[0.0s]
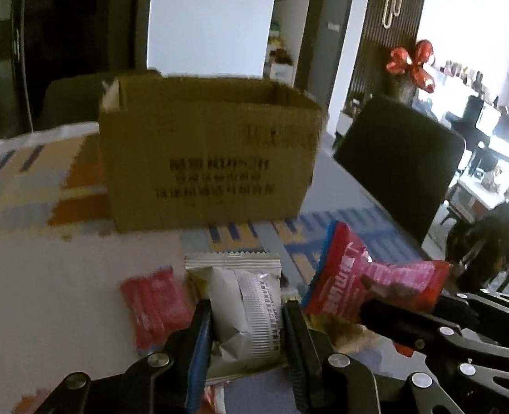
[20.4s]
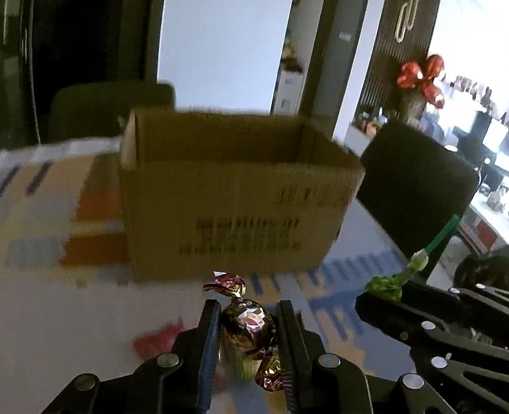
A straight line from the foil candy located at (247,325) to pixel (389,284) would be 91 millimeters long.
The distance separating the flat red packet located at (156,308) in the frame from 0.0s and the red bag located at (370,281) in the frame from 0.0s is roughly 172 millimeters.
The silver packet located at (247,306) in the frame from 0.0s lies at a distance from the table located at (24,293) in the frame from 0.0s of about 263 millimeters.
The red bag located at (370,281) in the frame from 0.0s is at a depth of 140 millimeters.
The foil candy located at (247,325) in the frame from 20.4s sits 107 millimeters from the camera.
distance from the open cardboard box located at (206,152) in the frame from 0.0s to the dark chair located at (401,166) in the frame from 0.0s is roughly 651 millimeters
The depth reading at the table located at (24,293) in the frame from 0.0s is 208 millimeters.
